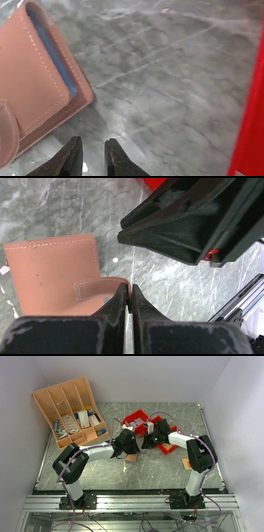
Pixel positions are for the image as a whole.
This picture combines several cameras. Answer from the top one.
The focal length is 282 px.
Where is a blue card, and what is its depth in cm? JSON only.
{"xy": [53, 59], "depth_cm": 16.8}
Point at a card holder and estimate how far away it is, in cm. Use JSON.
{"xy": [9, 92], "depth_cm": 17.9}
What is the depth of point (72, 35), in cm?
18.2
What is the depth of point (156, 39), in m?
0.156
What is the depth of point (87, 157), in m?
0.187
